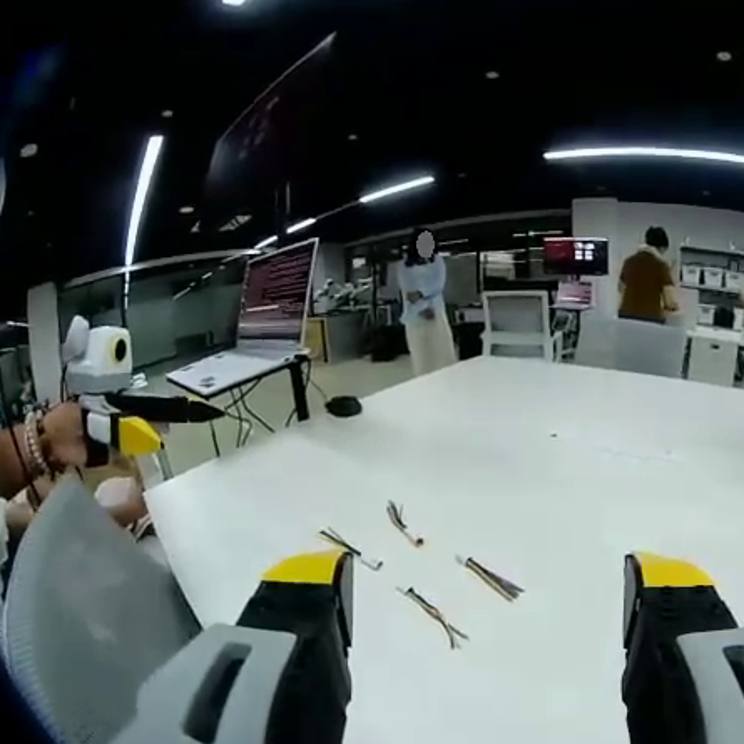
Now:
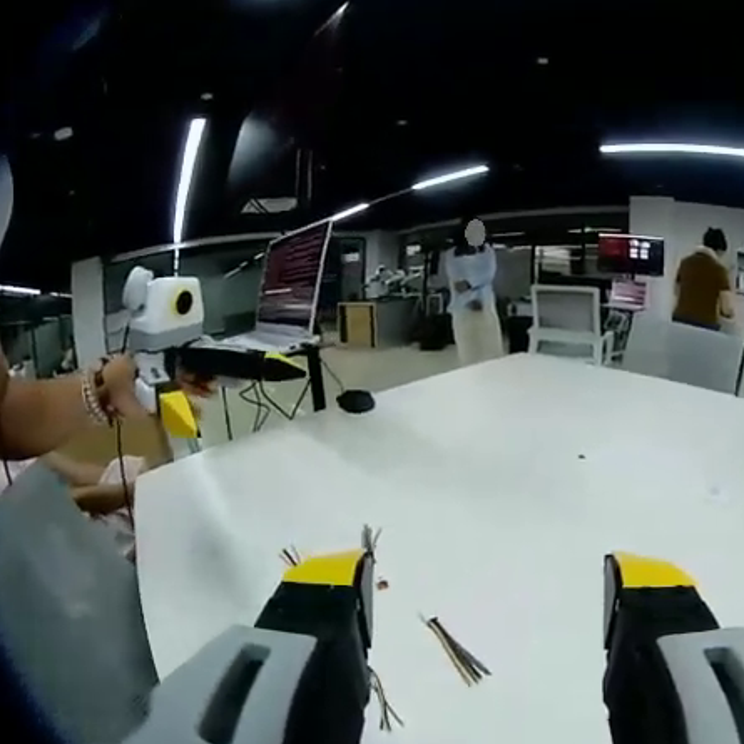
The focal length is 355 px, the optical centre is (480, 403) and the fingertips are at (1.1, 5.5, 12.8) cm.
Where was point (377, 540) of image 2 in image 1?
[401, 514]
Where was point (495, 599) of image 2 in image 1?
[512, 543]
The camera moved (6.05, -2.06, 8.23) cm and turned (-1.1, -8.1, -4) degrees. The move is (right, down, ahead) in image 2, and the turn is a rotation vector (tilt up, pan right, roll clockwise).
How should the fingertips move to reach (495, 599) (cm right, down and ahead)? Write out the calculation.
Same point in image 1: (512, 543)
Lens distortion: large, but it mostly cancels out here
Without the rotation = (512, 543) rotated by (1.1, 8.1, 4) degrees = (553, 542)
Parallax in x = 553 - 495 = 58 px
Pixels from centre = 553 - 480 = 73 px
Depth = (focal length * move right - pixels from centre * move ahead) / parallax = (355 * 6.05 - 73 * 8.23) / 58 = (2147.75 - 600.79) / 58 = 1546.96 / 58 = 26.7 cm
Right of the camera: about 1.3 cm
Down from the camera: about 16.6 cm
Offset = (right, down, depth) - fingertips = (1.3, 16.6, 26.7) - (1.1, 5.5, 12.8) = (0.2, 11.1, 13.9) cm
If I closed now, would that point be between the fingertips? no
